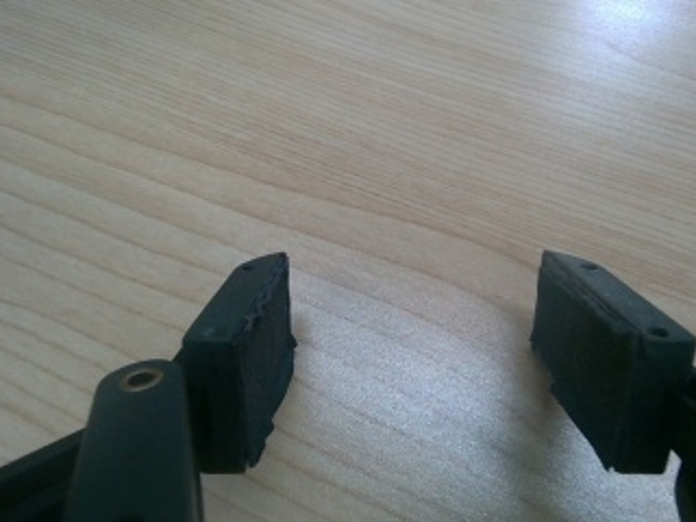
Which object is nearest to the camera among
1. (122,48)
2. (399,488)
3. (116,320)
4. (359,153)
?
(399,488)

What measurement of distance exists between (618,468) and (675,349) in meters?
0.020

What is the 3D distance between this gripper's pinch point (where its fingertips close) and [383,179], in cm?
3.7

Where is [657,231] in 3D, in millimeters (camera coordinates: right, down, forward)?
(82, -8, 120)

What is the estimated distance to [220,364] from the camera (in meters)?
0.066

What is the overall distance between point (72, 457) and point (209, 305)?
0.026m

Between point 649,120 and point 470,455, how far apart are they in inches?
4.57

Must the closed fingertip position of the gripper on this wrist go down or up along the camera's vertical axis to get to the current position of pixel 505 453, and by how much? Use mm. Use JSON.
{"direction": "down", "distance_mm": 33}

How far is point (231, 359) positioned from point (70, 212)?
9.5 centimetres

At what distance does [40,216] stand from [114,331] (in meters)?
0.045

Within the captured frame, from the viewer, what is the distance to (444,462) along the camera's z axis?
9.5 cm

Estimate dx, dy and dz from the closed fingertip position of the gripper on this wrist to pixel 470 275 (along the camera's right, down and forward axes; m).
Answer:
(0.016, -0.003, 0.005)

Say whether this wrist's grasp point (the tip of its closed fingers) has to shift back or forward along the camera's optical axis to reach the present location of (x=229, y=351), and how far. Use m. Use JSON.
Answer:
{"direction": "back", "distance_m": 0.047}

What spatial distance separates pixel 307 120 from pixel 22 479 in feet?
0.378

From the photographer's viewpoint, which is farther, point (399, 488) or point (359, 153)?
point (359, 153)

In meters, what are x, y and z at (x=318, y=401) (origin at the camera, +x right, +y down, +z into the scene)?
(-0.006, 0.030, 0.103)

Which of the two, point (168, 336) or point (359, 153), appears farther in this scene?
point (359, 153)

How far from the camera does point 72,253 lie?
0.415 ft

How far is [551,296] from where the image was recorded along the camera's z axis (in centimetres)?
8.4

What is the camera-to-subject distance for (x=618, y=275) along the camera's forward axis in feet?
0.376

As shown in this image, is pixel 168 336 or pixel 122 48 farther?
pixel 122 48

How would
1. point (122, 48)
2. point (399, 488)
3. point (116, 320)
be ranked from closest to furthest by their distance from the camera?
point (399, 488) → point (116, 320) → point (122, 48)

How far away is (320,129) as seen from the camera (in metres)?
0.145

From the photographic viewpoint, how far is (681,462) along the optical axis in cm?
6.3

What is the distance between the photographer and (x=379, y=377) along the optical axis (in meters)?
0.105

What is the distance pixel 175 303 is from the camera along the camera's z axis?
0.117 meters

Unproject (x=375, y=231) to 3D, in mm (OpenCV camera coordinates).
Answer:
(7, -8, 125)
